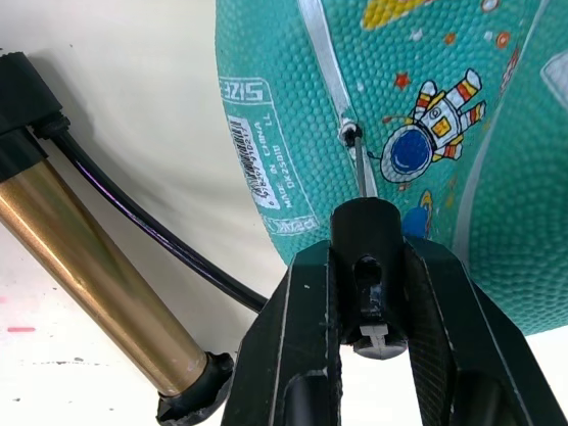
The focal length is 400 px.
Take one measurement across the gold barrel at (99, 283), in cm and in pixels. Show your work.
Actual size ≈ 12.5 cm
Edge pixels: (12, 177), (186, 388)
Size in pixels = √((186 − 12)² + (388 − 177)²) = 273 px
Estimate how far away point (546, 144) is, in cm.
8.0
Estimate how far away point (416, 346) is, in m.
0.08
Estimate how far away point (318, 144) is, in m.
0.12
